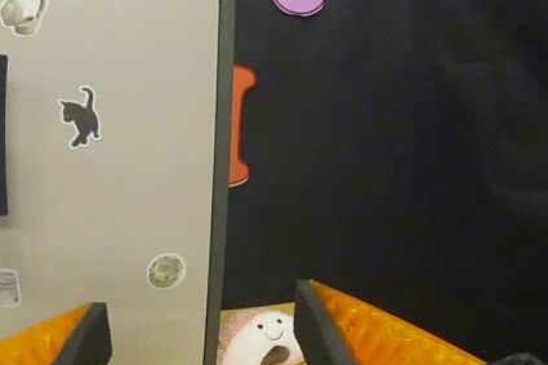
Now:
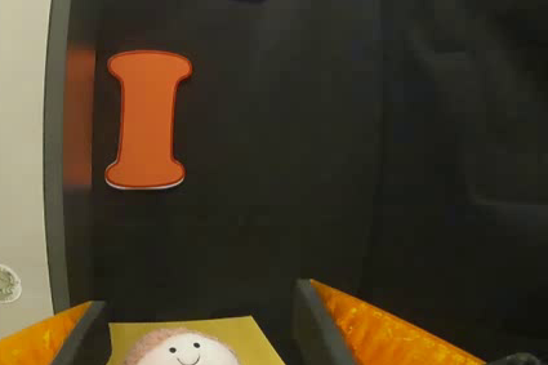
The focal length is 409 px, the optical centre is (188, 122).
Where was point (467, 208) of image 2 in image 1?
[489, 197]
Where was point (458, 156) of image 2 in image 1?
[480, 153]
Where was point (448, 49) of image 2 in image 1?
[470, 61]
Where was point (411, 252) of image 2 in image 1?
[441, 237]
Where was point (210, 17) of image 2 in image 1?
[269, 33]
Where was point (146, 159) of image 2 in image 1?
hidden
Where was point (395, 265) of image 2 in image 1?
[426, 250]
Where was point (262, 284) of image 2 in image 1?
[313, 271]
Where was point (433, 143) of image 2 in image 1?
[458, 142]
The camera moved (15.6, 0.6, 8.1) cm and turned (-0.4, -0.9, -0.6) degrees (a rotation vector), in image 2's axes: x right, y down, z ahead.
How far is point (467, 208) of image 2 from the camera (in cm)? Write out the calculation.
Match in image 1: (489, 197)
Lens distortion: too large to triangulate
Estimated depth: about 67.1 cm
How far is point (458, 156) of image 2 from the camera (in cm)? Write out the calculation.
Match in image 1: (480, 153)
Lens distortion: too large to triangulate
Estimated depth: about 70.7 cm
